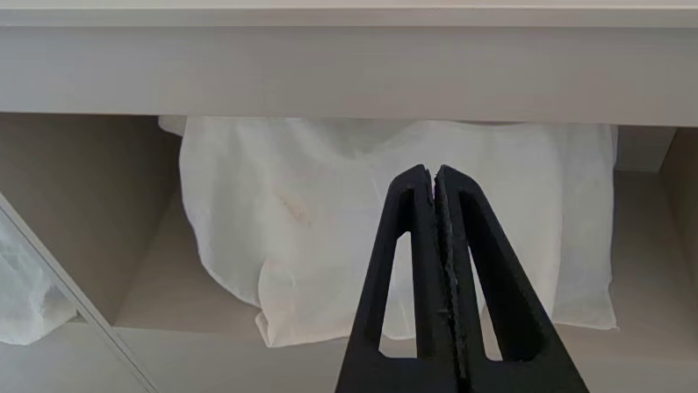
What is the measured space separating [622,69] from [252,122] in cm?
37.8

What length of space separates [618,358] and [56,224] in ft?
2.37

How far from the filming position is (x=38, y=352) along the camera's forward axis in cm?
91.5

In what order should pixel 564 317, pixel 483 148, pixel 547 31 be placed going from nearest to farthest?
1. pixel 547 31
2. pixel 483 148
3. pixel 564 317

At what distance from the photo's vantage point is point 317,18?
391 mm

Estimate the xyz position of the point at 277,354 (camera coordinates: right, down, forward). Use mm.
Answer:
(-100, 225, 808)

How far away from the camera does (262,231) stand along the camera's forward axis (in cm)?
72.5

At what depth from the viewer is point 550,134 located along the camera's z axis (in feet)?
1.87

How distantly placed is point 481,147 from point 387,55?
214mm

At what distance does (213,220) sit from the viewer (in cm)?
72.1

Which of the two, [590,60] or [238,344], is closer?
[590,60]

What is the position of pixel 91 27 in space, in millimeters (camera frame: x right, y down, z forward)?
(-185, -121, 427)

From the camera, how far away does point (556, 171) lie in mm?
588

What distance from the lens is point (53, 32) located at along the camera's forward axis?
0.43 meters

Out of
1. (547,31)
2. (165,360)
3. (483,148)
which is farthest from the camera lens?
(165,360)

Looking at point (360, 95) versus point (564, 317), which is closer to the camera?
point (360, 95)

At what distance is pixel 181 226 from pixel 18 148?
1.020 feet

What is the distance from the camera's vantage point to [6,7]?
1.391ft

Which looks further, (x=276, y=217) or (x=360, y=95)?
(x=276, y=217)

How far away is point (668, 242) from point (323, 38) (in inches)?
25.65

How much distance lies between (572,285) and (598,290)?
0.185 ft

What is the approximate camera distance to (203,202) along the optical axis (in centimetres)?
70.4

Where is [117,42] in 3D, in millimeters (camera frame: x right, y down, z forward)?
(-170, -113, 435)
